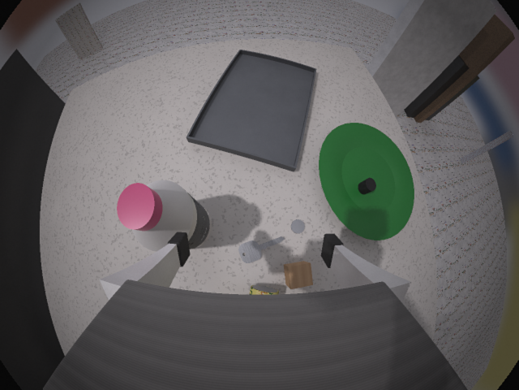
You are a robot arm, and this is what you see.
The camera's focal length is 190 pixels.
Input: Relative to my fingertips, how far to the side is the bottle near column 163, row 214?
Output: Left by 6.3 centimetres.
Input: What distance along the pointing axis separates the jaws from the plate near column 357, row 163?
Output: 15.1 centimetres.
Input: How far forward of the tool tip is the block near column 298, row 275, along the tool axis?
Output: 5.6 centimetres.
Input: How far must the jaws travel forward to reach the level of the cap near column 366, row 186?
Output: 11.2 centimetres.
